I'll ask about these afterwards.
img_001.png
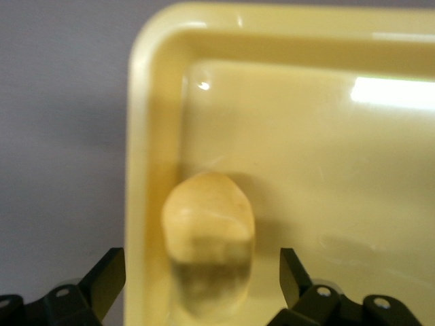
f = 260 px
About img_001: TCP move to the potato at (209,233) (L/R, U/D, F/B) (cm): right 0; up 2; forward 0
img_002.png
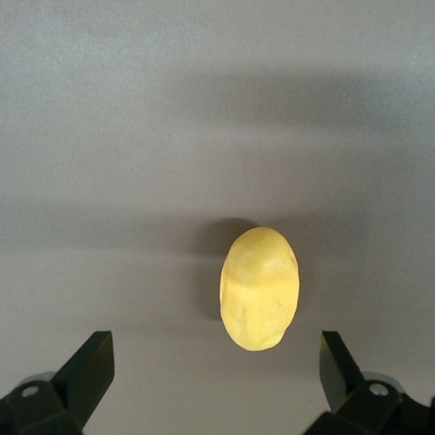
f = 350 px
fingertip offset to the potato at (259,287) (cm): right 2; up 2; forward 5
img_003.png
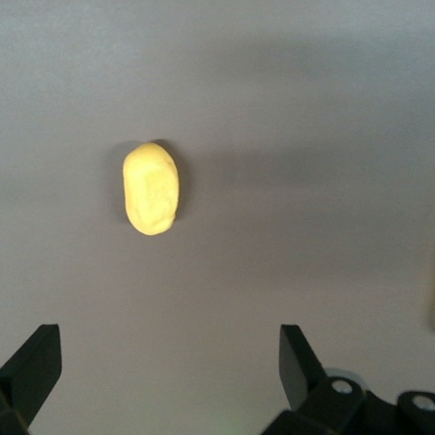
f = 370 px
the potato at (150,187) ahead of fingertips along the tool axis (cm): 18
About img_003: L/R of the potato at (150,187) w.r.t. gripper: left
